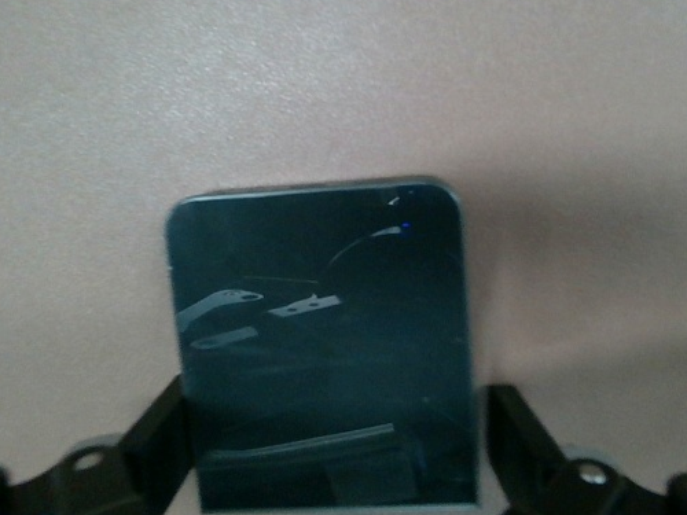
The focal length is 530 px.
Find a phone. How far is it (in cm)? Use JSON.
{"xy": [320, 295], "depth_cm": 12.7}
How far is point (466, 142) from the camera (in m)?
0.138
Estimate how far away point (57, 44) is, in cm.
14.4
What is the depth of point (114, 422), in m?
0.153
